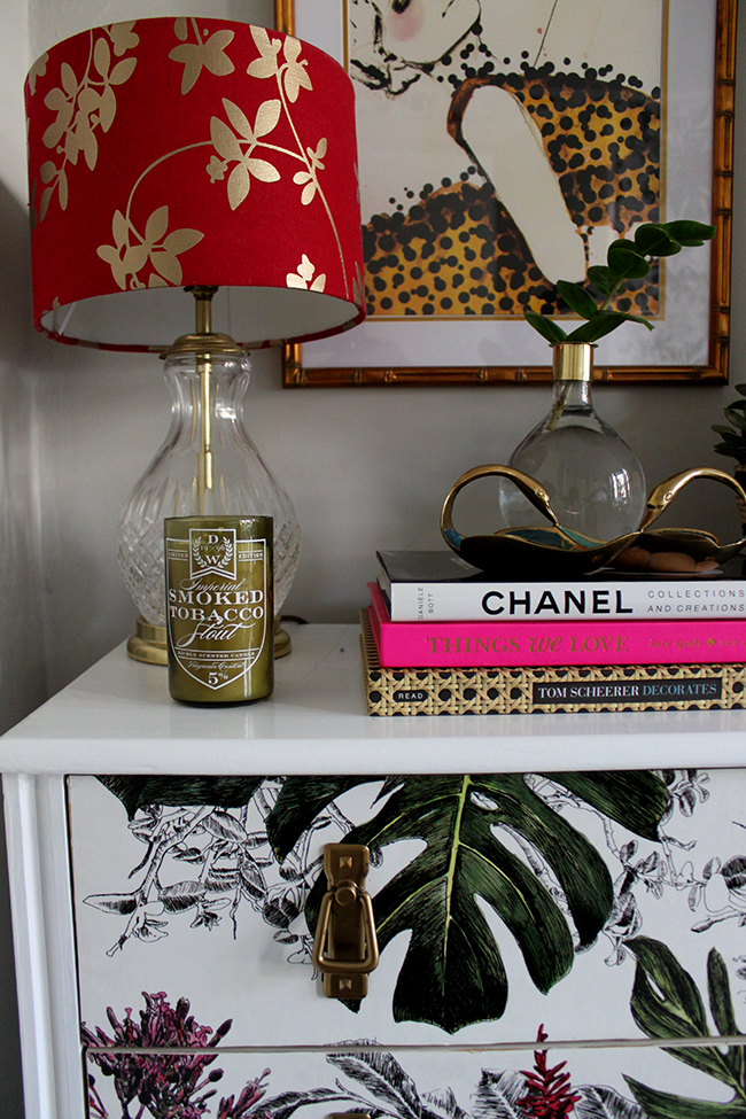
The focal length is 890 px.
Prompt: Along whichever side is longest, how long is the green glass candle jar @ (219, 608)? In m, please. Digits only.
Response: 0.12

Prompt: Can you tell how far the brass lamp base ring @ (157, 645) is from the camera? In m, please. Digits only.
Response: 0.72

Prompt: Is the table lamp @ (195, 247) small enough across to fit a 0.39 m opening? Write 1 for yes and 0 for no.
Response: 1

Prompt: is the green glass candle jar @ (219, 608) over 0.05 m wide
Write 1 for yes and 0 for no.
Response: 1

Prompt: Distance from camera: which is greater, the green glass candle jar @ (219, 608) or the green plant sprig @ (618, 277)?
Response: green plant sprig

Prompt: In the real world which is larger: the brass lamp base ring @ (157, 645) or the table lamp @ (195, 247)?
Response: table lamp

